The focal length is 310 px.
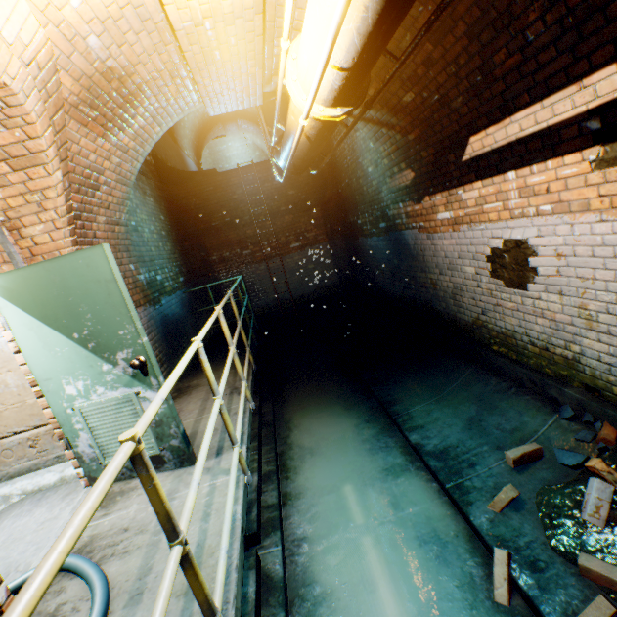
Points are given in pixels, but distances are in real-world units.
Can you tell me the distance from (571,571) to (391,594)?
1.25 m

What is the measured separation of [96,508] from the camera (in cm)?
89

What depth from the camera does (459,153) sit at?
348 cm

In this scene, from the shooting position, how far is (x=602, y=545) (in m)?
2.11

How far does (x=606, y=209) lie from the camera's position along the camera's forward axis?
228cm

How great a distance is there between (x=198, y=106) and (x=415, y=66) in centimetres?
293

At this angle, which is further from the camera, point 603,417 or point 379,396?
point 379,396

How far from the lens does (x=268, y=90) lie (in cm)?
449

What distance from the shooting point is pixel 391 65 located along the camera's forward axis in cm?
328

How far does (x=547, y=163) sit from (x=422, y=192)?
2003 mm

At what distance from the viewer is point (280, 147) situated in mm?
4562

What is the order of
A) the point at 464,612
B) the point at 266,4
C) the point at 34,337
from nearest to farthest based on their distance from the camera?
the point at 464,612 < the point at 34,337 < the point at 266,4

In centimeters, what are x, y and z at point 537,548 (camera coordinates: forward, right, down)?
(232, 170, 178)

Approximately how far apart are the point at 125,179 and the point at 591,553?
5.97 meters

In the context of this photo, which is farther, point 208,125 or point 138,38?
point 208,125

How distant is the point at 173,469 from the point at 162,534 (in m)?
0.74

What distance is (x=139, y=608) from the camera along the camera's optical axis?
181 cm

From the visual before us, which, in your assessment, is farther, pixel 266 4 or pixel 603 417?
pixel 266 4

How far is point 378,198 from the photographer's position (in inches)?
246

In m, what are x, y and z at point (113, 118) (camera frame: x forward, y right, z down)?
(3.36, -2.08, -2.03)

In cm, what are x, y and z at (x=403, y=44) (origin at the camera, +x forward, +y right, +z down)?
(296, 90, -250)

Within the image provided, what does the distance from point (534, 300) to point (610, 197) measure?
121 centimetres

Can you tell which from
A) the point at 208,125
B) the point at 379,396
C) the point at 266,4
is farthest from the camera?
the point at 208,125
